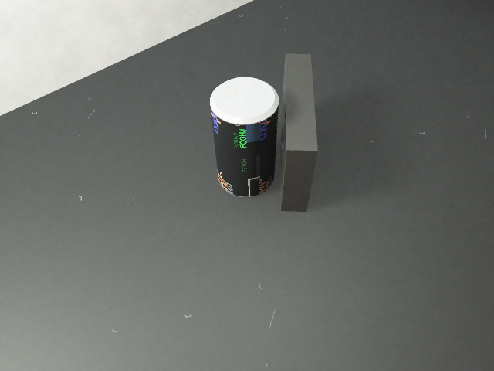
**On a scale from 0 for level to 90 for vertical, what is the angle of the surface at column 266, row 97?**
Approx. 0 deg.

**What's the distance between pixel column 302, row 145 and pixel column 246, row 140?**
Approx. 0.053 meters.

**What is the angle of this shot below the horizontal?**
Approx. 53 deg.

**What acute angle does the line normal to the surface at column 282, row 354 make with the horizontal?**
Approx. 90 deg.

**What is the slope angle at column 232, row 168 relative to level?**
Approx. 90 deg.

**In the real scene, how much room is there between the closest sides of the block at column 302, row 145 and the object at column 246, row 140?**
Approx. 0.008 meters.

